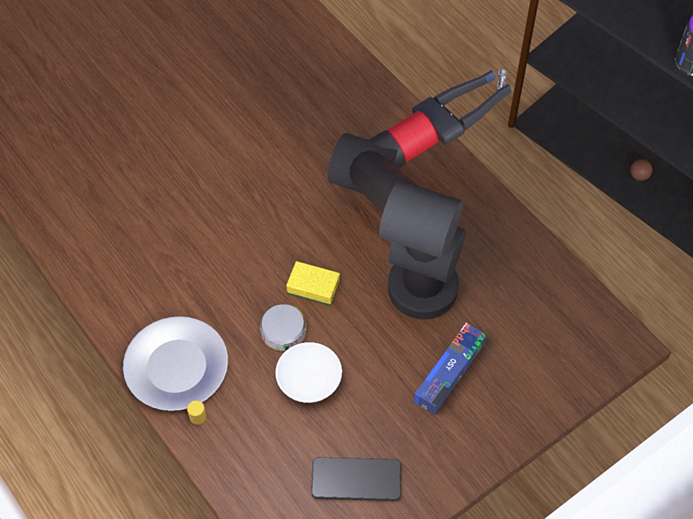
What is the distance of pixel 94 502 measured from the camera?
2792 millimetres

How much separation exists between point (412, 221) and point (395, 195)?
5.1cm

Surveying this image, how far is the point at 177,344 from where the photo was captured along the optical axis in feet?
7.321

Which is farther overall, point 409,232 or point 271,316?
point 271,316

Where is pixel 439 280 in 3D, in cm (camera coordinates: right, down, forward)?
(17.2, 3.9, 221.2)

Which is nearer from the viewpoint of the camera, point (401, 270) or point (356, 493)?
point (356, 493)

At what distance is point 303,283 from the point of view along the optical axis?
2.264m

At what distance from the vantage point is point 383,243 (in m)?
2.349

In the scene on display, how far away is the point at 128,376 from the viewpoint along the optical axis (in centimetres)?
218.4

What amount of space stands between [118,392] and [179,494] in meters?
0.310

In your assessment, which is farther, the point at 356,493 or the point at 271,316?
the point at 271,316

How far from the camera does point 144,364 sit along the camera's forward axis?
7.243 feet

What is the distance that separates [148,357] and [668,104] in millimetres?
1539

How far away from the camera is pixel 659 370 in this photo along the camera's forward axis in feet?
9.726

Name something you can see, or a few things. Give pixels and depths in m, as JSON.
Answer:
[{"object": "box", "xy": [450, 368], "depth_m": 2.168}, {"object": "plate", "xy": [175, 362], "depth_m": 2.211}]

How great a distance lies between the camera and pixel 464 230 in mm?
2140

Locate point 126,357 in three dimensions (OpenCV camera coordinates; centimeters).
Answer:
(-40.2, 18.0, 220.3)

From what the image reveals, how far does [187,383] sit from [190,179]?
17.95 inches
